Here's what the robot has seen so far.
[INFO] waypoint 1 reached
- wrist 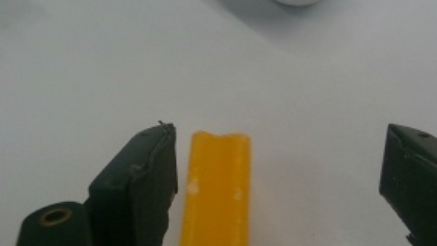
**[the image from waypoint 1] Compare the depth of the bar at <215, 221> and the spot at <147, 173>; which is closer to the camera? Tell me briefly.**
The spot at <147, 173> is the nearer one.

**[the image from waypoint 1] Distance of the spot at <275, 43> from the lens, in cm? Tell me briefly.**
Roughly 25.9 cm from the viewpoint.

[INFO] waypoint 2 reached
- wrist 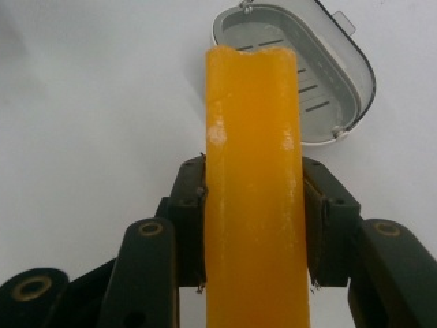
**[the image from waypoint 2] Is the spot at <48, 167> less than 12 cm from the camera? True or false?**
False

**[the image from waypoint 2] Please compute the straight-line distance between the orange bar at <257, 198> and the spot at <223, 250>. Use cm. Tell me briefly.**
About 1.7 cm apart.

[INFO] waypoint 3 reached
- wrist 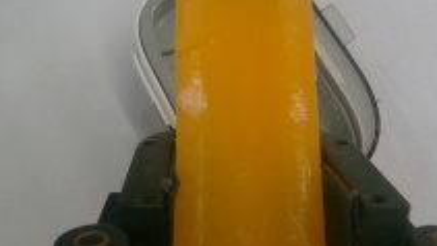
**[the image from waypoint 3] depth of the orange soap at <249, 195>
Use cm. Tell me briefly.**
8.5 cm.

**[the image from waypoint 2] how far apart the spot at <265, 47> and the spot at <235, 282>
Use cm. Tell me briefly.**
About 19.4 cm, straight-line.

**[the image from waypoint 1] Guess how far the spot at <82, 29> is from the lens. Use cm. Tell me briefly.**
I'd estimate 28.4 cm.

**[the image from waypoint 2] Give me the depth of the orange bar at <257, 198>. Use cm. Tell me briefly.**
About 8.5 cm.

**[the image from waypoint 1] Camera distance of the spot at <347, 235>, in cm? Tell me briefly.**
Somewhere near 19.3 cm.

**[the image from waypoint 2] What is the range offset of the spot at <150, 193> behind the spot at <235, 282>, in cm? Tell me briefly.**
I'd say 14.7 cm.

